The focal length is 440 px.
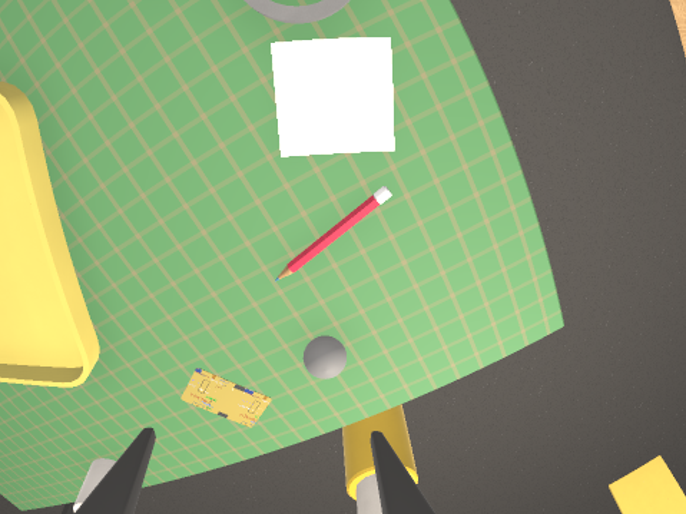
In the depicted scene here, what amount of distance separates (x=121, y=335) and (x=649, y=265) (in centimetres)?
181.3

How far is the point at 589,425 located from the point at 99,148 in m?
2.320

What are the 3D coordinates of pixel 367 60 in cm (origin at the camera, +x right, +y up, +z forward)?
(2.0, 14.4, 30.2)

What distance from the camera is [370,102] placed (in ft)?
1.035

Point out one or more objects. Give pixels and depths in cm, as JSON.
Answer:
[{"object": "card", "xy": [225, 398], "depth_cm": 43.6}, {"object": "tile", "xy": [334, 95], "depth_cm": 31.1}, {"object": "ball", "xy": [324, 357], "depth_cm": 37.5}, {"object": "pencil", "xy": [337, 231], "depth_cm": 35.2}]

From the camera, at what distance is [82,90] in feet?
0.954

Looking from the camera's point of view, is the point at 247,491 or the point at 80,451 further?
the point at 247,491

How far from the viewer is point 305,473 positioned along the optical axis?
1830mm

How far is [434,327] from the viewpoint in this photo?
0.413 m

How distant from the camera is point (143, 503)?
193.0 cm

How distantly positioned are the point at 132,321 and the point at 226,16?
28.9 cm

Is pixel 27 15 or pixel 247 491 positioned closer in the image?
pixel 27 15

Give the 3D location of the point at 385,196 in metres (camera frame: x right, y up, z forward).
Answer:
(0.034, 0.047, 0.342)

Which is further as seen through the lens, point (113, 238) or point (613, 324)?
point (613, 324)

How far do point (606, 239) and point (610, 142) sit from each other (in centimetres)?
35.6

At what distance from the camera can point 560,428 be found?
184.7 centimetres

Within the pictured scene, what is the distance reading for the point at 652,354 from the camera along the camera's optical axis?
1700 millimetres

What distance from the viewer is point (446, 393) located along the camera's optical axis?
65.19 inches
